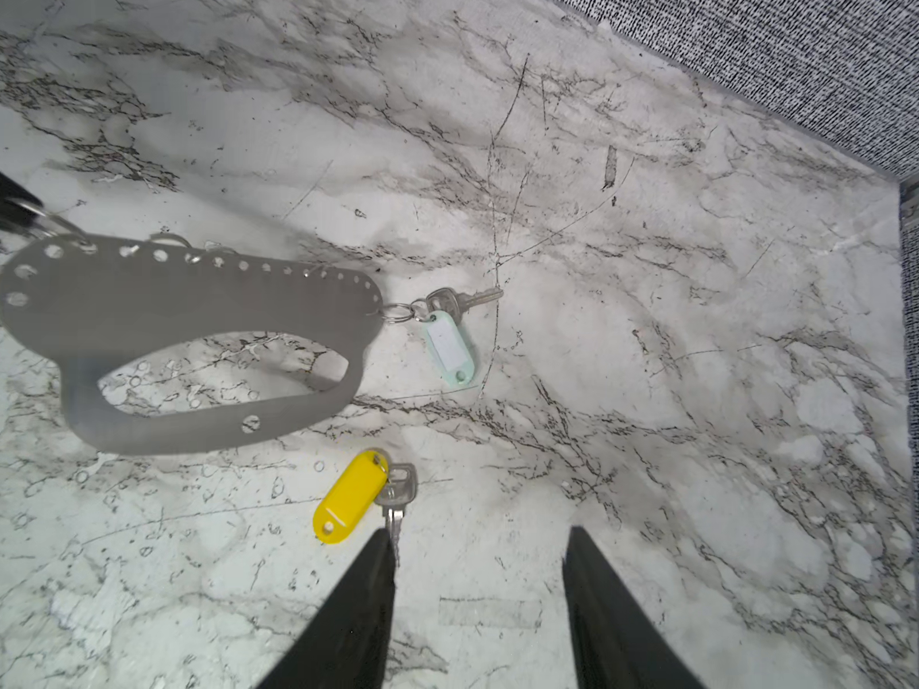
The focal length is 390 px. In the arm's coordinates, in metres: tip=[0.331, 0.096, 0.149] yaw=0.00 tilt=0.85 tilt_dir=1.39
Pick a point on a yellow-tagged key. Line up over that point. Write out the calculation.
Yellow-tagged key: pixel (356, 489)
Where the gripper would land: (431, 514)
Offset right in the picture ≈ -0.042 m
Offset up in the picture ≈ 0.012 m
Picture right, in the arm's axes = (cos(yaw), sin(yaw)) = (cos(0.00), sin(0.00)) = (1.000, 0.000)
Picture up, in the arm's axes = (-sin(yaw), cos(yaw)) = (0.000, 1.000)
Move = offset right × picture right + offset up × picture up = -0.042 × (1.000, 0.000) + 0.012 × (0.000, 1.000) = (-0.042, 0.012) m
New position = tip + move = (0.331, 0.096) + (-0.042, 0.012) = (0.289, 0.108) m
Distance to move = √((-0.042)² + 0.012²) = 0.044 m
Already lined up (within 0.02 m)? 0.044 ≥ 0.02, so no
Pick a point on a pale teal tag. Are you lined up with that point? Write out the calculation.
Pale teal tag: pixel (448, 350)
Where the gripper would land: (431, 514)
Offset right in the picture ≈ 0.006 m
Offset up in the picture ≈ 0.089 m
Picture right, in the arm's axes = (cos(yaw), sin(yaw)) = (cos(0.00), sin(0.00)) = (1.000, 0.000)
Picture up, in the arm's axes = (-sin(yaw), cos(yaw)) = (0.000, 1.000)
Move = offset right × picture right + offset up × picture up = 0.006 × (1.000, 0.000) + 0.089 × (0.000, 1.000) = (0.006, 0.089) m
New position = tip + move = (0.331, 0.096) + (0.006, 0.089) = (0.337, 0.185) m
Distance to move = √(0.006² + 0.089²) = 0.089 m
Lined up (within 0.02 m)? 0.089 ≥ 0.02, so no
